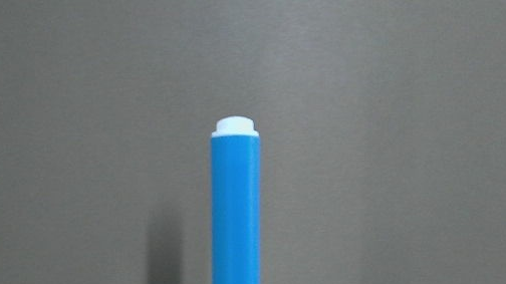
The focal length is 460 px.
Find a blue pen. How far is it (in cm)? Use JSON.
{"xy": [234, 139], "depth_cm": 14.5}
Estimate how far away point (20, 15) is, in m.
0.214
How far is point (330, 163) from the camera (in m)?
0.224
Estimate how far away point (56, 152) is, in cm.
21.3
